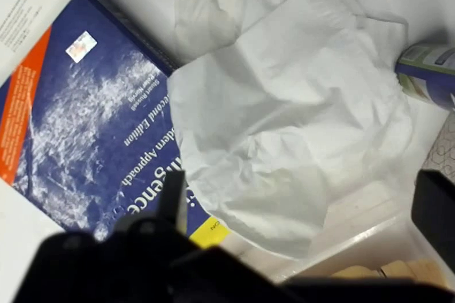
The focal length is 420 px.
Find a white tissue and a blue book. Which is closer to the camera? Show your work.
White tissue: at (293, 122), depth ≈ 32.4 cm
Blue book: at (71, 134), depth ≈ 37.4 cm
Comparison: 32.4 < 37.4
Closer: white tissue
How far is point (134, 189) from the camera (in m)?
0.383
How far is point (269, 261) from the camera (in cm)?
43.5
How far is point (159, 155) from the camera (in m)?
0.376
